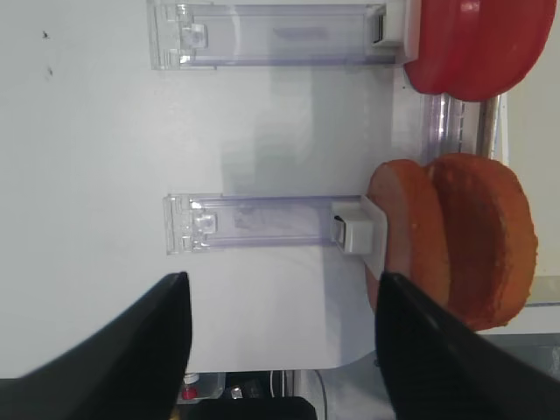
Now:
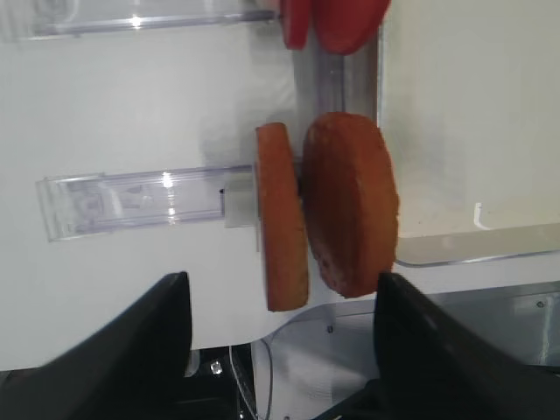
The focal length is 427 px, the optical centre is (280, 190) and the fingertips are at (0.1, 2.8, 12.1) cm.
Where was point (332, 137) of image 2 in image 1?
[464, 177]
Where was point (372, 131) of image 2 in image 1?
[509, 174]
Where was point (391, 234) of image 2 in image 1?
[530, 273]
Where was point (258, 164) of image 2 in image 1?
[405, 196]
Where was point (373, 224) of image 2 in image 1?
[514, 262]
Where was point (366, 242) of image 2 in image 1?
[505, 279]
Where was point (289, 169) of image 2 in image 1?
[437, 203]
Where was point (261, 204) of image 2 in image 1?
[407, 234]
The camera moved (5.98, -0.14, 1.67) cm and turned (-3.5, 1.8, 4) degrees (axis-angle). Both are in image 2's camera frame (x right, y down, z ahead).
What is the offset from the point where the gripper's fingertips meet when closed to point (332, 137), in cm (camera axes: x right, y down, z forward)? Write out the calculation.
Match in image 1: (464, 177)
Lens distortion: small
With the camera's turn undone = (464, 177) rotated by (3.5, -1.8, -4) degrees = (447, 139)
Shift in x = 447 - 332 = 115 px
Pixels from centre = 447 - 280 = 167 px
Depth = (focal length × move right - pixels from centre × move ahead) / shift = (427 × 5.98 - 167 × 1.67) / 115 = (2553.46 - 278.89) / 115 = 2274.57 / 115 = 19.8 cm
Right of the camera = (x - centre x) × depth / focal length = (332 - 280) × 19.8 / 427 = 2.4 cm
Down from the camera = (y - centre y) × depth / focal length = (137 - 190) × 19.8 / 427 = -2.5 cm
From the fingertips = (right, down, depth) - fingertips = (2.4, -2.5, 19.8) - (0.1, 2.8, 12.1) = (2.3, -5.3, 7.7) cm
Is that point where the fingertips would close? no
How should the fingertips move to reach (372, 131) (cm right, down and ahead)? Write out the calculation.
Match in image 1: (509, 174)
Lens distortion: small
With the camera's turn undone = (509, 174) rotated by (3.5, -1.8, -4) degrees = (491, 133)
Shift in x = 491 - 372 = 119 px
Pixels from centre = 491 - 280 = 211 px
Depth = (focal length × move right - pixels from centre × move ahead) / shift = (427 × 5.98 - 211 × 1.67) / 119 = (2553.46 - 352.37) / 119 = 2201.09 / 119 = 18.5 cm
Right of the camera = (x - centre x) × depth / focal length = (372 - 280) × 18.5 / 427 = 4.0 cm
Down from the camera = (y - centre y) × depth / focal length = (131 - 190) × 18.5 / 427 = -2.6 cm
From the fingertips = (right, down, depth) - fingertips = (4.0, -2.6, 18.5) - (0.1, 2.8, 12.1) = (3.9, -5.4, 6.4) cm
Is that point where the fingertips would close? no
